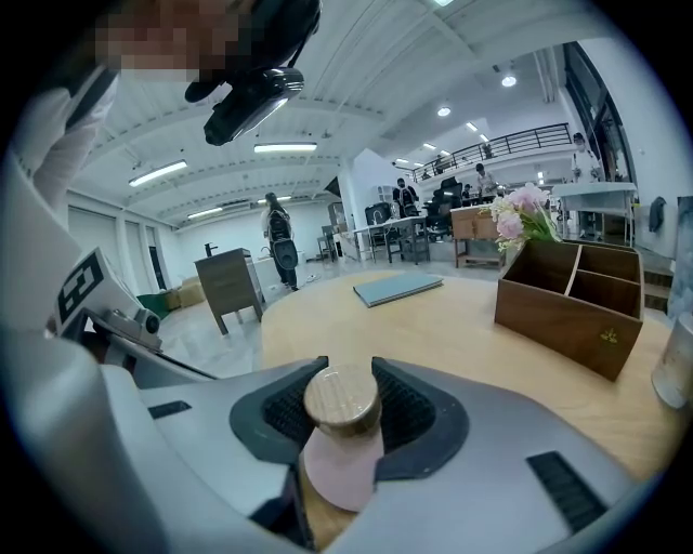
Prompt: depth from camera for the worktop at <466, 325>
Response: About 0.7 feet.

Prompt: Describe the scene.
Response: A gripper holds a pale pink item with a round, wood-look top over a light wooden table. On the table are a thin blue-green book or folder, a brown box with compartments and some pink and white flowers. Behind it is a large white room with desks, ceiling lights, an upper level with a railing and several people.

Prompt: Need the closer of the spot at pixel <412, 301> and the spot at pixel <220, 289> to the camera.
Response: The spot at pixel <412, 301>.

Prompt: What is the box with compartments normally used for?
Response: It is normally used for keeping small items sorted and tidy.

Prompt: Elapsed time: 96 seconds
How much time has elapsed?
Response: 96 seconds

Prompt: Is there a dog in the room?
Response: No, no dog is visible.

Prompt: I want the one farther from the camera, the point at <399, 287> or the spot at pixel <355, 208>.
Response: The spot at pixel <355, 208>.

